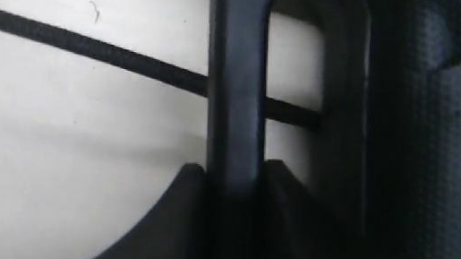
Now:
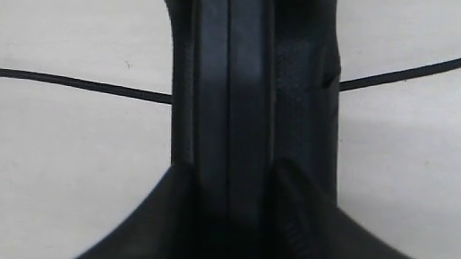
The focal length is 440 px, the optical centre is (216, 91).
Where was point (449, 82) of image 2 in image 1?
out of view
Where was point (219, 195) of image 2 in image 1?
moved
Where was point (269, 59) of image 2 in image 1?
moved
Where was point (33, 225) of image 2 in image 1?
out of view
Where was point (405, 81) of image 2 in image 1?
out of view
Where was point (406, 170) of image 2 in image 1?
out of view
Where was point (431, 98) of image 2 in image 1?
out of view
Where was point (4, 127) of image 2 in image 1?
out of view
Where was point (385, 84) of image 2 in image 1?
out of view
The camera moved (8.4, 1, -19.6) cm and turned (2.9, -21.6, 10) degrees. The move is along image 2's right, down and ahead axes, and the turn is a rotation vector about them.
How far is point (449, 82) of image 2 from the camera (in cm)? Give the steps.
Match in image 1: out of view, so can't triangulate
Depth by eye ≈ 29.6 cm
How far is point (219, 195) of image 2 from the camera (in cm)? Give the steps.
Match in image 1: it moved, so can't triangulate
Depth by eye ≈ 11.1 cm
